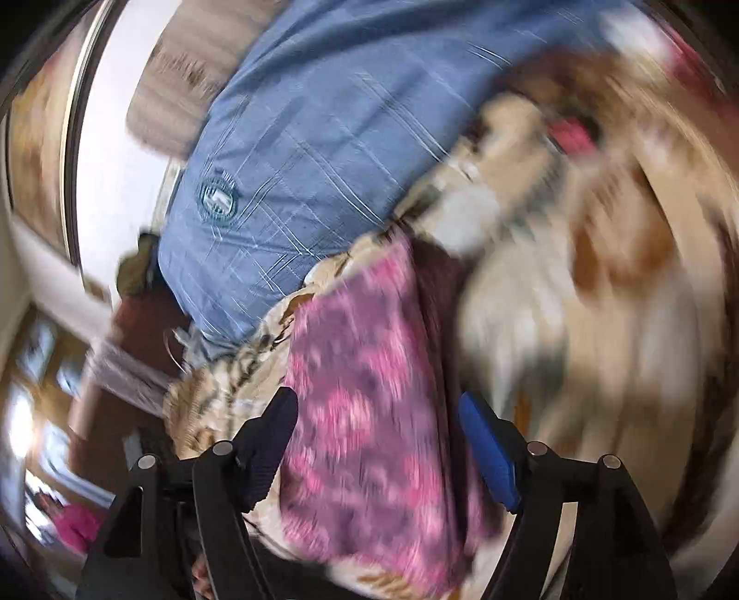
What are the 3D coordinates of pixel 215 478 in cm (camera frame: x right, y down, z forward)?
(-4.4, 4.5, 6.0)

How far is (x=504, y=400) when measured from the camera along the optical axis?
0.18 meters

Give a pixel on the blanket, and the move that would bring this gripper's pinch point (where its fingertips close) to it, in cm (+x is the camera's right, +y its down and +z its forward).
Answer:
(601,323), offset (13.6, -3.1, 0.3)

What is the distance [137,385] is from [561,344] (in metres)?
1.09

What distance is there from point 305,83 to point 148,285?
0.92m

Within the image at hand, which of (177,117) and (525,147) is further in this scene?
(177,117)

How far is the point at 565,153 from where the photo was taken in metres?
0.21

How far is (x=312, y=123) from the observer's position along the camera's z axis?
37.1 centimetres

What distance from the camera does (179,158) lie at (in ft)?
1.74

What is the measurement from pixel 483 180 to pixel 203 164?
561 mm

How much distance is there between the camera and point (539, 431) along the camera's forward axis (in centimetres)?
14.8

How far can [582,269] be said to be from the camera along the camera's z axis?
6.14 inches

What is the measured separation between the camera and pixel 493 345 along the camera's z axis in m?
0.20

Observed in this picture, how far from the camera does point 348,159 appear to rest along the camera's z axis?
39.2cm

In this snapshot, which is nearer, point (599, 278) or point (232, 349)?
point (599, 278)

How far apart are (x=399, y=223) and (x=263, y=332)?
42.0cm

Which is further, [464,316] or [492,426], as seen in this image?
[464,316]

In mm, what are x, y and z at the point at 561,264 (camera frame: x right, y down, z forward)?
(140, -38, 178)
